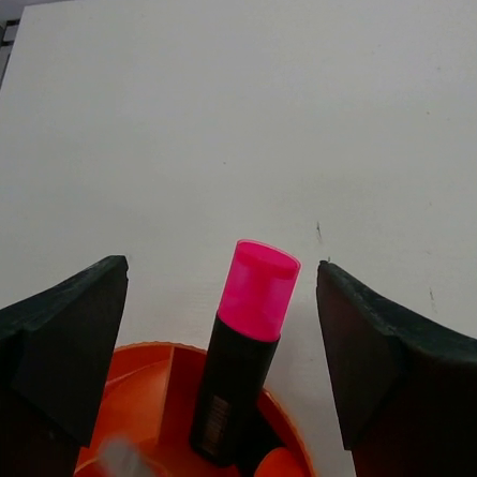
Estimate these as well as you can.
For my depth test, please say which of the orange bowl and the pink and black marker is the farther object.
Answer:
orange bowl
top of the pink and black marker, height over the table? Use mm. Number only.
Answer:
141
